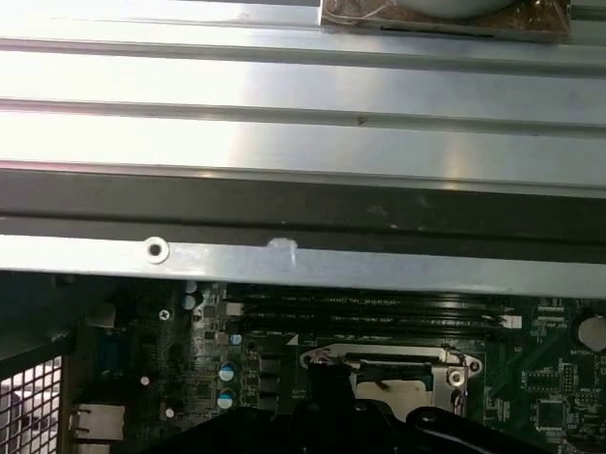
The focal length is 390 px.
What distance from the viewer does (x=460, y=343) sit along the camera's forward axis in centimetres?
21.5

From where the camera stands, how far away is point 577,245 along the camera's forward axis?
7.0 centimetres

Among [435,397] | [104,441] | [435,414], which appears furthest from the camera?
[435,397]

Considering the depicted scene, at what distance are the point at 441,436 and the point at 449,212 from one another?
6.7cm

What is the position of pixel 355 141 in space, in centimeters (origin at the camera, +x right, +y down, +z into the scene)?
(3.4, -5.5, 24.9)

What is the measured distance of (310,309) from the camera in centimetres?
21.5

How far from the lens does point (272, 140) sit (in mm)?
247

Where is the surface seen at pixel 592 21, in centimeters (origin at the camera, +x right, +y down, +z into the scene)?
(19.2, -13.6, 25.4)

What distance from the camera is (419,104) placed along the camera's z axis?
0.25 m

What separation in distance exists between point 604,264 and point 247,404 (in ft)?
0.63

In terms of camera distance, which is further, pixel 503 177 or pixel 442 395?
pixel 503 177

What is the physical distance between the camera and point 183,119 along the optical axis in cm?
24.7

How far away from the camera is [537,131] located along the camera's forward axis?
251 millimetres

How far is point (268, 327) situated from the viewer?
21.3cm

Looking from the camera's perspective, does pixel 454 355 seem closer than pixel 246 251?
No

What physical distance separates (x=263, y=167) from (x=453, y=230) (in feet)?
0.61

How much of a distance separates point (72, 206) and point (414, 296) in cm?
18.4

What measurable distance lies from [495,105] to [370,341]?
172 mm

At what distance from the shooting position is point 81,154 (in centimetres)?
24.3

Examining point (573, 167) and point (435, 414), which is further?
point (573, 167)

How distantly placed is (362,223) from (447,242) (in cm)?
1.6

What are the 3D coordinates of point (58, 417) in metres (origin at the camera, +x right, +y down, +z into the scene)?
(-0.114, 0.089, 0.176)

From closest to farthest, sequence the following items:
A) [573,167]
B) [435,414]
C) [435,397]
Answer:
[435,414], [435,397], [573,167]
